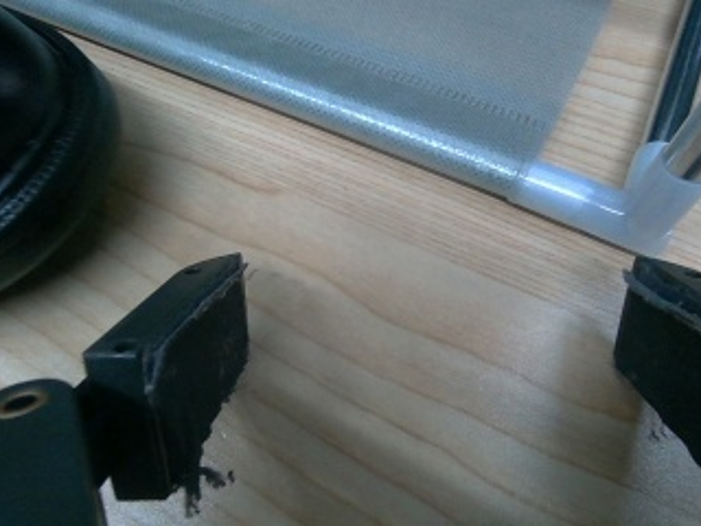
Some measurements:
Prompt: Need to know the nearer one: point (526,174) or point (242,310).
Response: point (242,310)

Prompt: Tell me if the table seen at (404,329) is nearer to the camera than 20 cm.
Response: yes

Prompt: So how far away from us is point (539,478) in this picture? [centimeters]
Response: 9 cm

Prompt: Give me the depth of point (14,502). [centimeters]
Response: 5 cm

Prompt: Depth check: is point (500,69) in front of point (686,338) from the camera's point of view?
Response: no

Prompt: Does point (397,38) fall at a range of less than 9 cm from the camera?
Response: no

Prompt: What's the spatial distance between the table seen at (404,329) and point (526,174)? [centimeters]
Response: 5 cm

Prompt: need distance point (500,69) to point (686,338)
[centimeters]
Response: 10 cm

